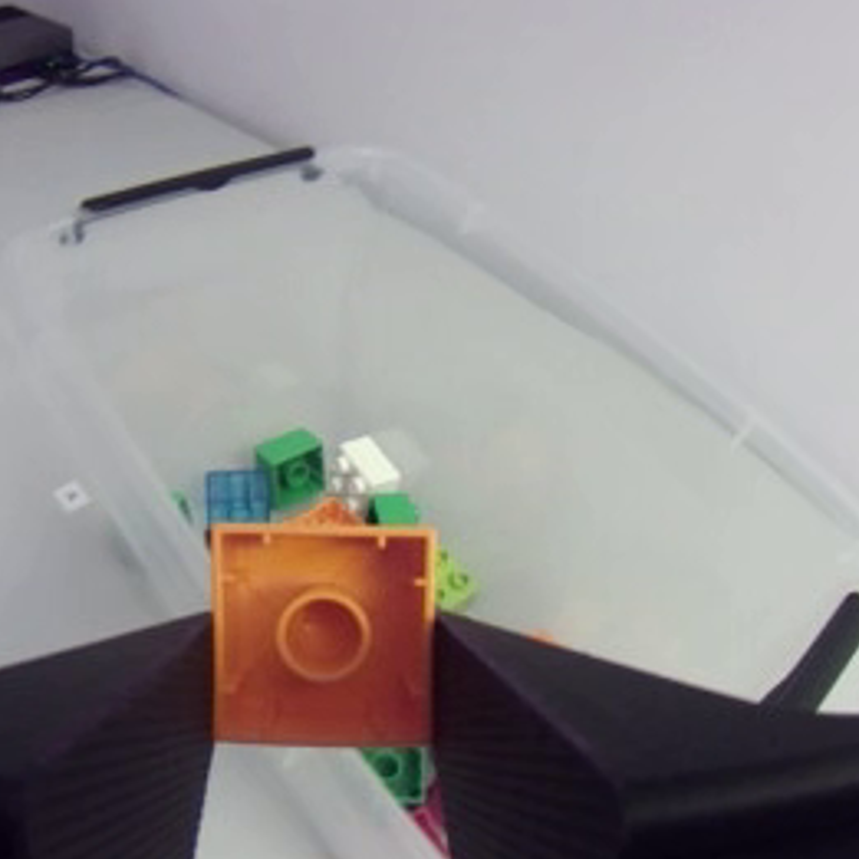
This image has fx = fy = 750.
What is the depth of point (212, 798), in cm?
28.9
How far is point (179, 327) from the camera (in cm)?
32.2
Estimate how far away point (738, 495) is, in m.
0.235
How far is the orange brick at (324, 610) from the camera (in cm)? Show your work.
Real size ≈ 3.3 cm
Edge pixels: (324, 518), (324, 745)
Size in the image = 745 − 518 = 227 px
Depth = focal length × real size / size in the image = 750 × 3.3 / 227 = 10.9 cm
